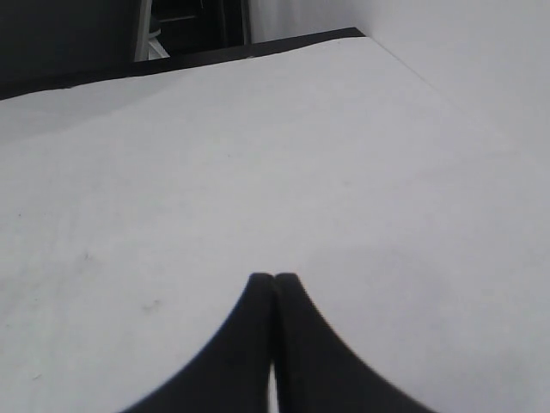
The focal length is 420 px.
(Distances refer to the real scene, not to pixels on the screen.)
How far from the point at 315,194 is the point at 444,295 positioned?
123 mm

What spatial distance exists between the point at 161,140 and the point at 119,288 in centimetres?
17.3

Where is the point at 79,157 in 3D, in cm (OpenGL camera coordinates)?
(-18.4, 2.9, -39.7)

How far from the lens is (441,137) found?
39.7 cm

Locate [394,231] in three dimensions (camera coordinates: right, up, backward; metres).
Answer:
(0.087, -0.032, -0.309)

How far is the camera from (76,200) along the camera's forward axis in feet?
1.153

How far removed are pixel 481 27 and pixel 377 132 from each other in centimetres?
12.5

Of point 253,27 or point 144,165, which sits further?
point 253,27

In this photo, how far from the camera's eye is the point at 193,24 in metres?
2.193

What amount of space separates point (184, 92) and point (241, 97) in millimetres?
69

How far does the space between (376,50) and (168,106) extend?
0.913ft

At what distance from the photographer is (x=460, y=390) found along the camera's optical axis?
22.2 cm

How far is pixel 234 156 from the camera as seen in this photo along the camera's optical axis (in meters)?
0.389

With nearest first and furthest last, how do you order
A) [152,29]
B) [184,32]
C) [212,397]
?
[212,397]
[152,29]
[184,32]

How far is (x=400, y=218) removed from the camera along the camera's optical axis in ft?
1.045

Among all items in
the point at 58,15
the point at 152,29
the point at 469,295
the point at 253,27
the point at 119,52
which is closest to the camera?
the point at 469,295

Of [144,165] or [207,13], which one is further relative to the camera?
[207,13]

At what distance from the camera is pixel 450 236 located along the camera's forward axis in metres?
0.303

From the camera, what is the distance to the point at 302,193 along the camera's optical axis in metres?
0.346

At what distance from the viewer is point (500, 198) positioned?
0.331 metres

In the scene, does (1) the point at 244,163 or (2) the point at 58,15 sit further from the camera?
(2) the point at 58,15

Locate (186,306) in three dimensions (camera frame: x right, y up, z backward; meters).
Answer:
(-0.057, -0.075, -0.268)

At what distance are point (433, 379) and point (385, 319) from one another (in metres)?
0.041
